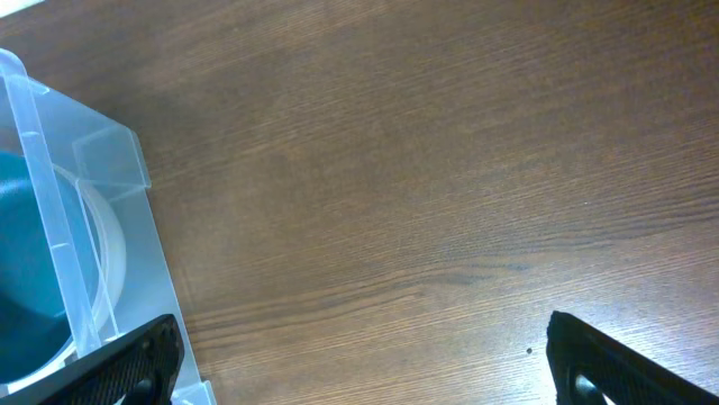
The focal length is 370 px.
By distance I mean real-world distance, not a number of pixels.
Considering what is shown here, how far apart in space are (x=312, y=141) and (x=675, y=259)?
0.341 m

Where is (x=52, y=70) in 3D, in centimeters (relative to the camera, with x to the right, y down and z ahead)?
(-34.2, -14.7, 40.6)

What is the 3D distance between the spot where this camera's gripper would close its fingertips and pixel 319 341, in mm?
273

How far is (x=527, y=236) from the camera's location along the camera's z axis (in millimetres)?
329

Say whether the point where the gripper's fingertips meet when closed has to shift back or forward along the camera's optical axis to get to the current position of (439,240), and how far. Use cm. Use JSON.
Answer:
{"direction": "forward", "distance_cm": 24.4}

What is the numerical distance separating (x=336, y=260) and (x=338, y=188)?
69mm

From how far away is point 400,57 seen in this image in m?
0.355

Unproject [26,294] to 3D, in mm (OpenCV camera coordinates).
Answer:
(-331, 93, 362)

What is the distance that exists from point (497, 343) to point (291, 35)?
0.358 m

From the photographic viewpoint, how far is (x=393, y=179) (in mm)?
348

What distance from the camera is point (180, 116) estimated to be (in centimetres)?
38.2

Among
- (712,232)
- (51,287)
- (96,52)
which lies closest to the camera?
(712,232)

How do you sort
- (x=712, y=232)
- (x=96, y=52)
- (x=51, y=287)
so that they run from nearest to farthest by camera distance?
(x=712, y=232) → (x=51, y=287) → (x=96, y=52)

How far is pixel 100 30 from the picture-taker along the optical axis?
1.319ft

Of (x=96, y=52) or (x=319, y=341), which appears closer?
(x=319, y=341)

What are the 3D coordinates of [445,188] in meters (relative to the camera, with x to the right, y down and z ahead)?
(0.083, -0.012, 0.341)

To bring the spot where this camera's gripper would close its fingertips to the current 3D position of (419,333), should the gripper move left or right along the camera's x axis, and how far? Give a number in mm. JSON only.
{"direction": "right", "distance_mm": 59}

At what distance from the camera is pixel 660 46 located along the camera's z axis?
1.068ft

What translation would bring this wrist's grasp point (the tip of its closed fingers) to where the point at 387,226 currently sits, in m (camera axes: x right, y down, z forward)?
(0.029, -0.011, 0.251)

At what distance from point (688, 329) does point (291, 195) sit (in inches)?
14.51

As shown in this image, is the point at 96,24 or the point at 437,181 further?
the point at 96,24

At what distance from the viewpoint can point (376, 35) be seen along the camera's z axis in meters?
0.360

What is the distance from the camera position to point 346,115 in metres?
0.359

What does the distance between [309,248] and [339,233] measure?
0.108ft

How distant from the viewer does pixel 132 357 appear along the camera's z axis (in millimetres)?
77

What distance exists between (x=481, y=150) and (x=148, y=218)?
0.340 m

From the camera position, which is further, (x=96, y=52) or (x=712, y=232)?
(x=96, y=52)
